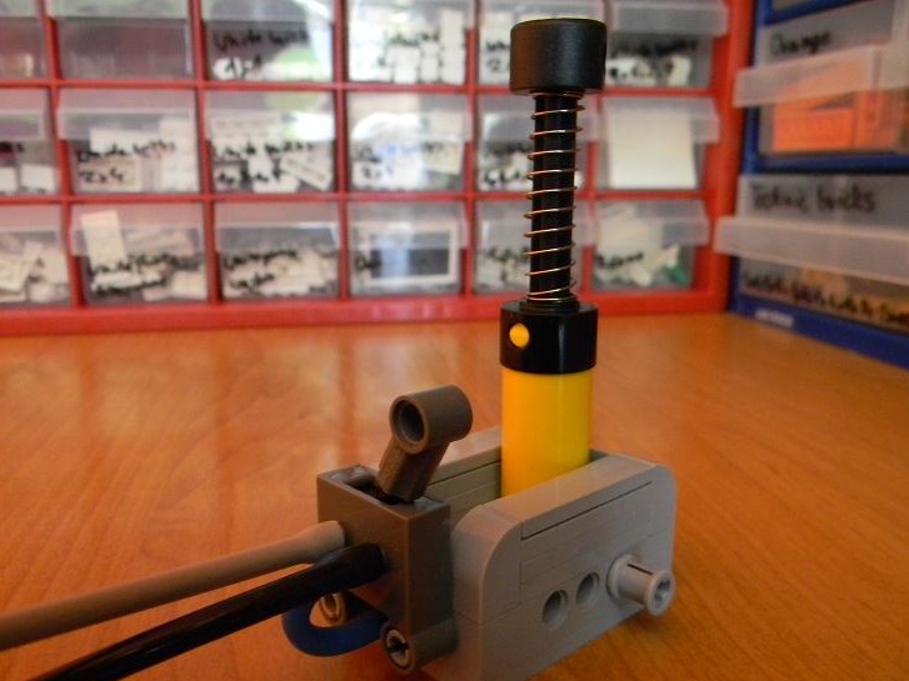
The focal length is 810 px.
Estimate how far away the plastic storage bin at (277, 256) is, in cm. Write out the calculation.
Edges: (216, 250), (339, 250)
True size ≈ 6.4 cm
Apparent size = 339 - 216 = 123 px
Depth = focal length × true size / apparent size = 810 × 6.4 / 123 = 42.1 cm
